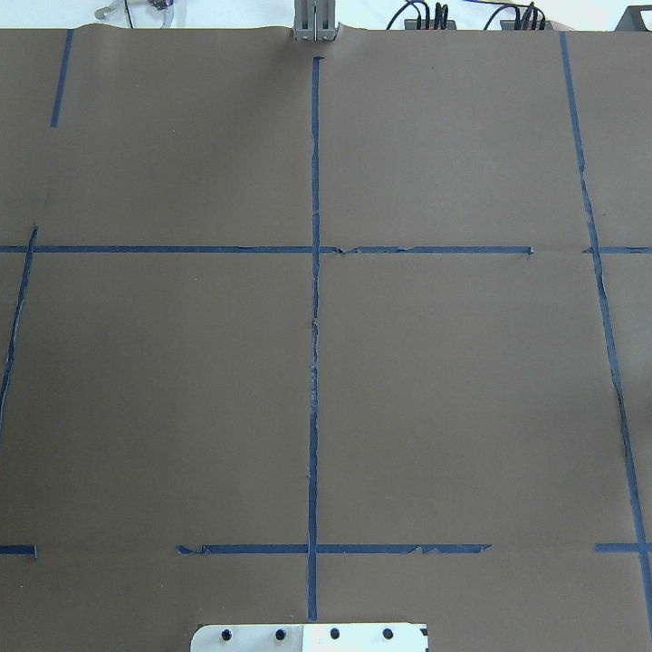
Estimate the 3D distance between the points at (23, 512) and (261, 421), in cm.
30.6
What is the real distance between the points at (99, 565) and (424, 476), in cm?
40.6
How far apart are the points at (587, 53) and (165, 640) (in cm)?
105.3
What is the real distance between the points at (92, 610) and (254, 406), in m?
0.30
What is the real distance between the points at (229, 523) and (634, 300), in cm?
62.1
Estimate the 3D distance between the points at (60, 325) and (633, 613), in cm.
80.5
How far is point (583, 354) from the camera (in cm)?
85.0
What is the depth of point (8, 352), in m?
0.84
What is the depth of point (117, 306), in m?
0.86
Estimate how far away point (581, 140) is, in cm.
97.1
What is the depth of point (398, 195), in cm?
93.4
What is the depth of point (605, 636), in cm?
72.6
